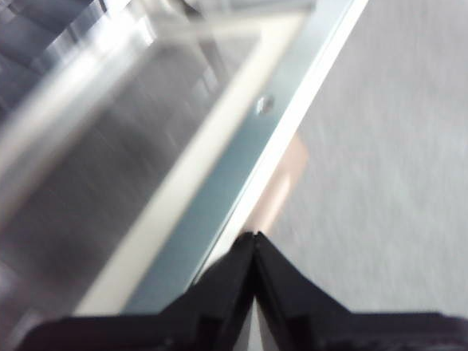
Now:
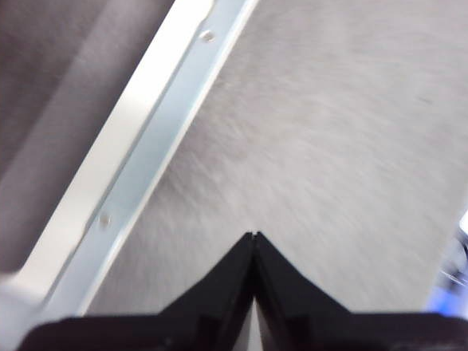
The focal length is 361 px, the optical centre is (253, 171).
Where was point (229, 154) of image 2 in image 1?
hidden
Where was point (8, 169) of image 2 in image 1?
hidden
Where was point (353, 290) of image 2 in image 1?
out of view
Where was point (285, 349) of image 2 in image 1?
on the gripper
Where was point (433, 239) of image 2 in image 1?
out of view
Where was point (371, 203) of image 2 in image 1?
out of view
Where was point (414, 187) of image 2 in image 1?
out of view
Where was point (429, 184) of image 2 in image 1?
out of view
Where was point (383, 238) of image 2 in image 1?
out of view
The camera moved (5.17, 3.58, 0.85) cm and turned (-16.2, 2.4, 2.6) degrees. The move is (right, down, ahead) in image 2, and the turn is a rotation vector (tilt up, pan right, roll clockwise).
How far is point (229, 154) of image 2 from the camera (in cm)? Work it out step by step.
Match in image 1: hidden, so can't triangulate
Depth ≈ 25.5 cm
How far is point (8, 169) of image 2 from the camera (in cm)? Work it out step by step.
Match in image 1: hidden, so can't triangulate
Depth ≈ 23.3 cm
